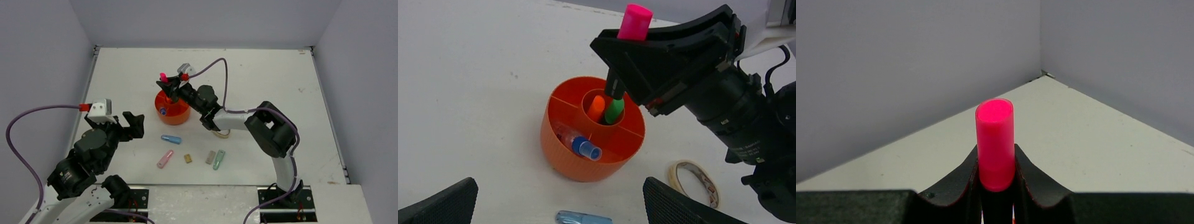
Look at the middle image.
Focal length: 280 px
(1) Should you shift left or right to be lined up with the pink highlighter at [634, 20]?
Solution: Hmm, right.
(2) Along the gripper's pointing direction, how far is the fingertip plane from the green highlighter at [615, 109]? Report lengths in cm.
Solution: I'd say 20.8 cm.
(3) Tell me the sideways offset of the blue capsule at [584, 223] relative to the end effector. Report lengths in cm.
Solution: It comes to 2.7 cm right.
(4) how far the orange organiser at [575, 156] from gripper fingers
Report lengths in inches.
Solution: Something like 8.4 in.
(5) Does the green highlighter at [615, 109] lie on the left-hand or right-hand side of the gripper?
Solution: Right, no doubt.
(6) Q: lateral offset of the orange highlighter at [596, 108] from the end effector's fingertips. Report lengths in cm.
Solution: Just about 4.1 cm right.
